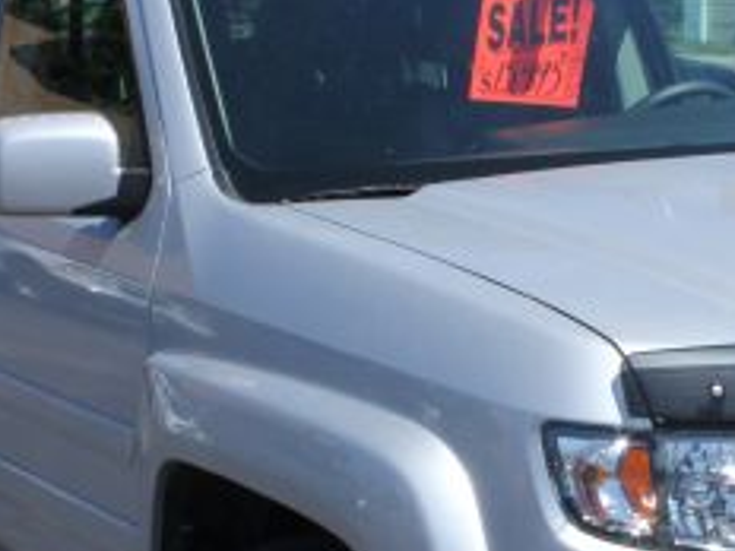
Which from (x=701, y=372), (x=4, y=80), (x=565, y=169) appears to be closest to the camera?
(x=701, y=372)

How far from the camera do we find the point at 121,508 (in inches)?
171

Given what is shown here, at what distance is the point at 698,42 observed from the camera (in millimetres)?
4945

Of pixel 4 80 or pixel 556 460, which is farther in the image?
pixel 4 80

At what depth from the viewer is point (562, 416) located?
10.6 feet

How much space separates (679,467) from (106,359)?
146cm

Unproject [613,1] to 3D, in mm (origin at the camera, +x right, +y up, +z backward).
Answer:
(513, 572, -4831)

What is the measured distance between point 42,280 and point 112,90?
0.40m

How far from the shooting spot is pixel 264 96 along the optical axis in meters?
4.37

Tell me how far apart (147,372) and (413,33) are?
2.95 ft

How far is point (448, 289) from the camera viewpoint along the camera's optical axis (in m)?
3.53

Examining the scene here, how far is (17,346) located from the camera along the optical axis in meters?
4.73

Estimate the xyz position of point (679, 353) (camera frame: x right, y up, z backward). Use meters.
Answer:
(0.44, -0.11, -3.23)

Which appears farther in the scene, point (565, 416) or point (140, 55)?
point (140, 55)

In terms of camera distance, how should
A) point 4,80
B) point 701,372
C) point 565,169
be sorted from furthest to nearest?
point 4,80
point 565,169
point 701,372

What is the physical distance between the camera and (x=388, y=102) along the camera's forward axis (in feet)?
14.5

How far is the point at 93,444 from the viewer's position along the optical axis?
4425 millimetres

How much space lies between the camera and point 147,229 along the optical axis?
4252mm

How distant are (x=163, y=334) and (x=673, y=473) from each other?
1.21m

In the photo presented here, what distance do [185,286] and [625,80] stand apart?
1122 millimetres

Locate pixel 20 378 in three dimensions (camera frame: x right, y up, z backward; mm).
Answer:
(-700, -210, -4729)

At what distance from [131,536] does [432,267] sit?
1.00 metres

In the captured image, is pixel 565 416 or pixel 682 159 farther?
pixel 682 159
